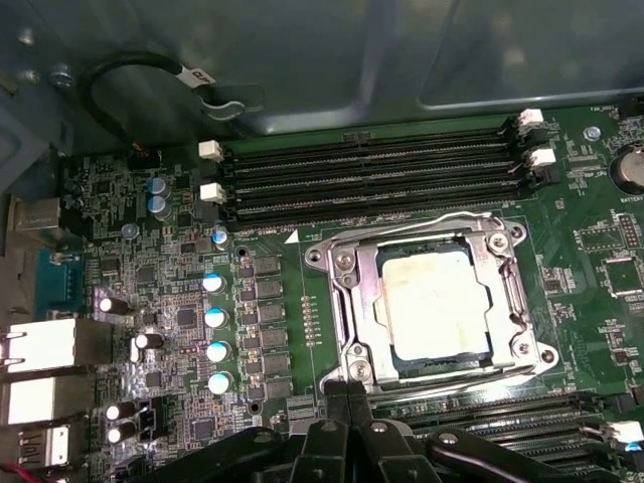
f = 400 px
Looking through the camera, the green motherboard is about 17.7 centimeters away.
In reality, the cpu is 4.5 centimeters wide.
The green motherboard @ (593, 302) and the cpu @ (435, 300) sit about 7.5 centimeters from each other.
